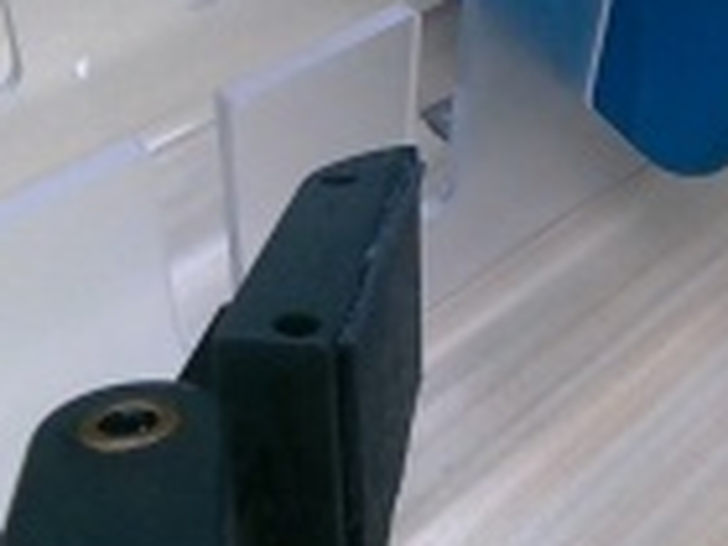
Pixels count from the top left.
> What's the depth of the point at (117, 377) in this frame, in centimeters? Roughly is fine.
16 cm
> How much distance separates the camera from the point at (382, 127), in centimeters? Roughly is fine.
16 cm
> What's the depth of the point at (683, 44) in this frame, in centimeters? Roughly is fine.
16 cm
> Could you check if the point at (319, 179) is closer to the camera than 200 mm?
yes
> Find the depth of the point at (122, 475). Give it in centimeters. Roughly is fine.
7 cm
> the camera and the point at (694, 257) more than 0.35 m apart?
no
